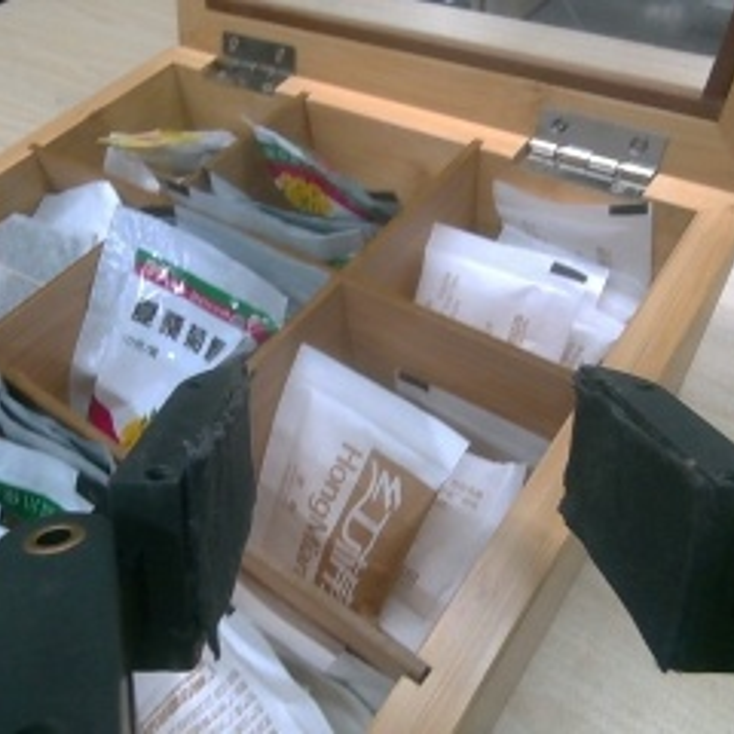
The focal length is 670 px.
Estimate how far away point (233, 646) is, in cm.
13.4
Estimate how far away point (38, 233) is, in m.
0.211
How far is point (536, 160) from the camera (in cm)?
20.0
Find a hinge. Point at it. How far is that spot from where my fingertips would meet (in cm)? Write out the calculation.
Where the fingertips would meet: at (403, 406), depth ≈ 11.2 cm
Hinge: at (582, 148), depth ≈ 19.6 cm
Ahead = object depth − fingertip depth = 19.6 − 11.2 = 8.4 cm
Right of the fingertips ≈ 6.0 cm
Down from the fingertips ≈ -7.1 cm
Distance = √(ahead² + right² + down²) = √(8.4² + 6.0² + (-7.1)²) = 12.5 cm
